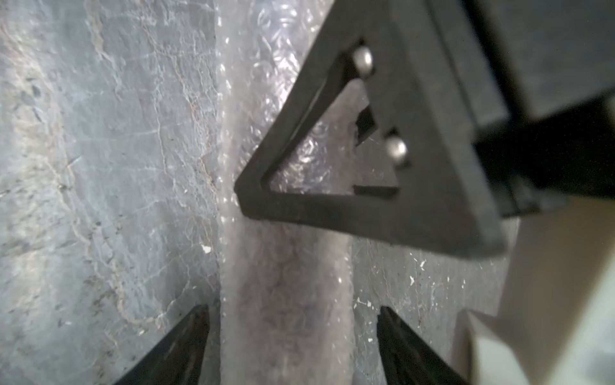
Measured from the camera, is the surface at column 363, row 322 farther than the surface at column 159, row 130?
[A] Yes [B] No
A
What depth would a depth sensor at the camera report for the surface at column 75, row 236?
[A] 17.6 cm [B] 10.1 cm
B
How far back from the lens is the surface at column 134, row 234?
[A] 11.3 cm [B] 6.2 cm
A
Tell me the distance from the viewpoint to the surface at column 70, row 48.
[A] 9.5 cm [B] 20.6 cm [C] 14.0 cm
A
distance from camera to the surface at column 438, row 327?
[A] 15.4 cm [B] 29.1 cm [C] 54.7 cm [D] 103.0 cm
B
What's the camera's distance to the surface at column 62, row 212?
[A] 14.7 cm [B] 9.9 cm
B
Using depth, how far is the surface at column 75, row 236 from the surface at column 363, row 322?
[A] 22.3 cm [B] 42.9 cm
A
